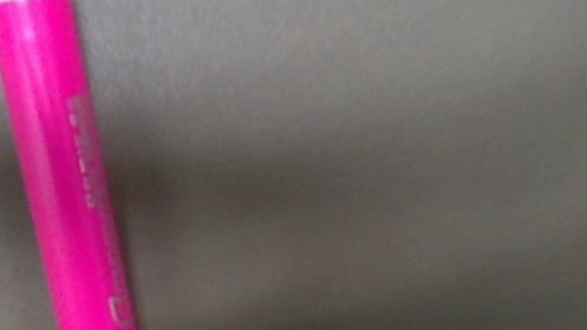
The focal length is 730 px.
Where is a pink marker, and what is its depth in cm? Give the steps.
Pixel: (31, 14)
Opposite edges: (50, 288), (123, 271)
Size in pixels = sqrt((123 - 50)^2 + (288 - 271)^2) = 75 px
True size ≈ 1.4 cm
Depth = focal length * true size / size in pixels = 730 * 1.4 / 75 = 13.6 cm
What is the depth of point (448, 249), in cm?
15.6
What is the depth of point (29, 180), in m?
0.133
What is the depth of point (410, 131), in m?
0.148
